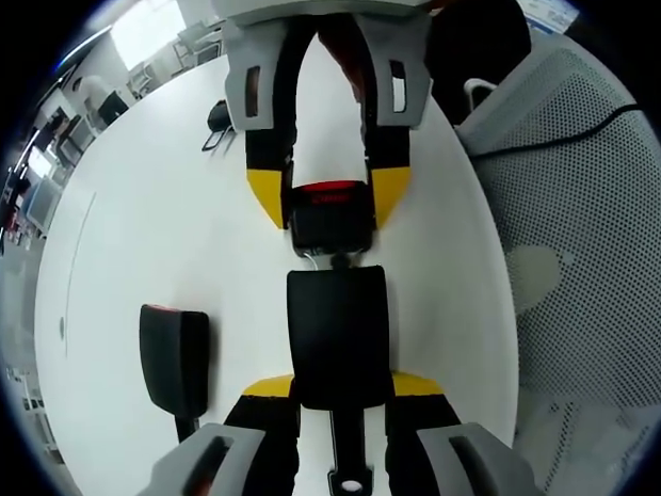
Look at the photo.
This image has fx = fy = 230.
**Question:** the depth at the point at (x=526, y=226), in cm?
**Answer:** That's 13.4 centimeters.

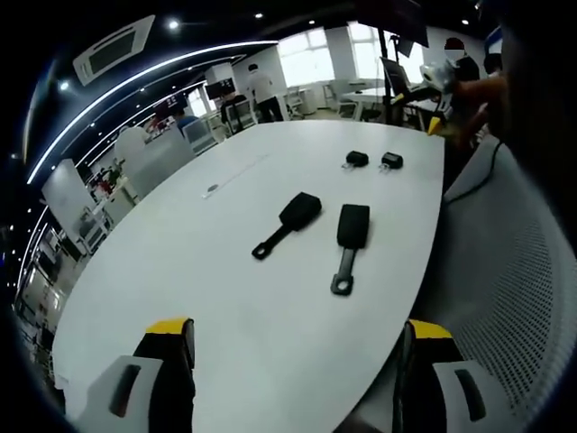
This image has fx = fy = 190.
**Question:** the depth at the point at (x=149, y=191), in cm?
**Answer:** That's 86.4 centimeters.

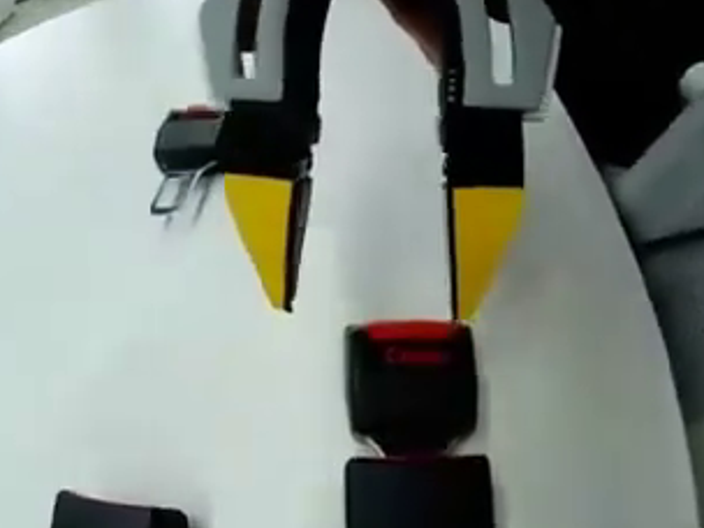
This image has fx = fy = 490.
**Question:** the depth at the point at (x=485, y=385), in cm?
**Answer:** That's 19.3 centimeters.

